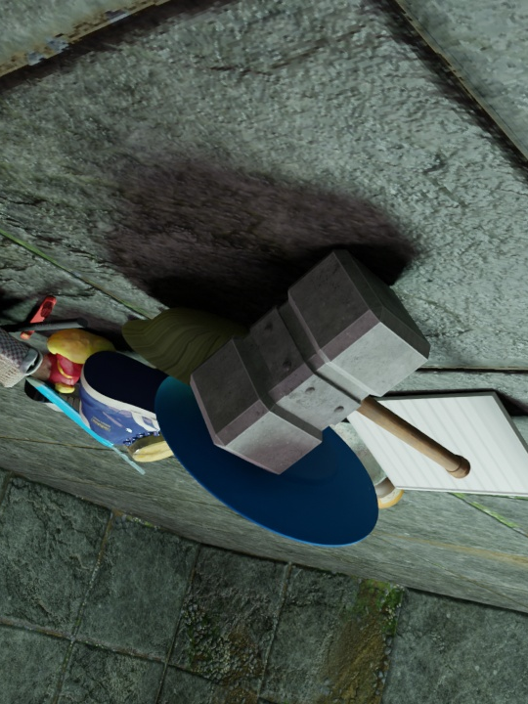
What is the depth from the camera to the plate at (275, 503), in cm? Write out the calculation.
Edge pixels: (161, 433), (378, 504)
Real size parallel to the image plane ≈ 20.2 cm
Size in the image = sqrt((378 - 161)^2 + (504 - 433)^2) = 228 px
Focal length ≈ 900 px
Depth = focal length * real size / size in the image = 900 * 20.2 / 228 = 79.7 cm
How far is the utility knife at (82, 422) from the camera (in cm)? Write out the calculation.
Edge pixels: (29, 377), (142, 474)
Real size parallel to the image plane ≈ 19.8 cm
Size in the image = sqrt((142 - 29)^2 + (474 - 377)^2) = 149 px
Depth = focal length * real size / size in the image = 900 * 19.8 / 149 = 119.6 cm
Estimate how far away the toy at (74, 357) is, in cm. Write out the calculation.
Edge pixels: (55, 389), (106, 338)
Real size parallel to the image plane ≈ 9.1 cm
Size in the image = sqrt((106 - 55)^2 + (389 - 338)^2) = 72 px
Depth = focal length * real size / size in the image = 900 * 9.1 / 72 = 113.8 cm
